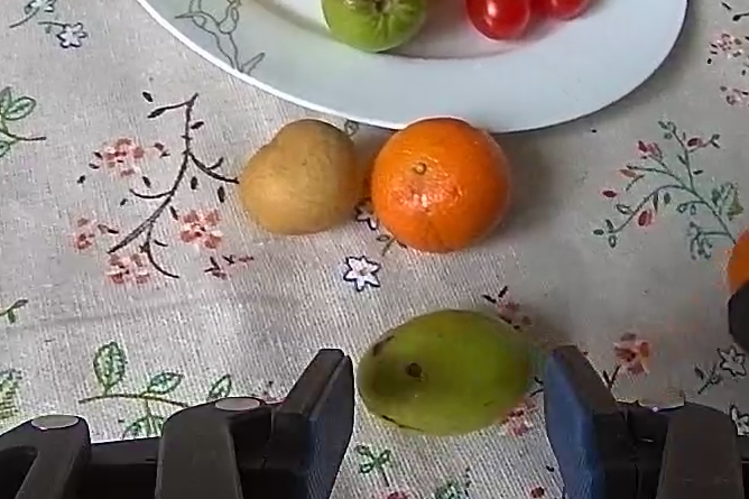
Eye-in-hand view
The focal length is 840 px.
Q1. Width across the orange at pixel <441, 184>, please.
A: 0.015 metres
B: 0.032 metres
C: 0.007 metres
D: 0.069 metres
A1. B

